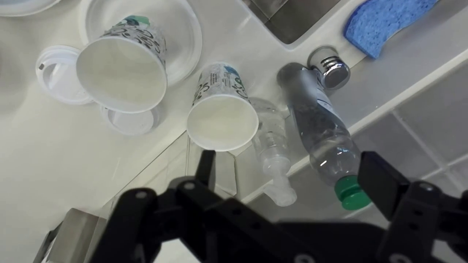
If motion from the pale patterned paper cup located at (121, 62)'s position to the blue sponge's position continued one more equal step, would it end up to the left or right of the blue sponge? right
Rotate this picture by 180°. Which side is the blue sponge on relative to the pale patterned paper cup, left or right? left
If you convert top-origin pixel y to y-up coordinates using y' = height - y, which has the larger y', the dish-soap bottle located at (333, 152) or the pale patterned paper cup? the pale patterned paper cup
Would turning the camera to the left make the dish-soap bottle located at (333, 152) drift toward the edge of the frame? yes
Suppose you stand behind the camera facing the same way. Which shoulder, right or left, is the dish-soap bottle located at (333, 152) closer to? right
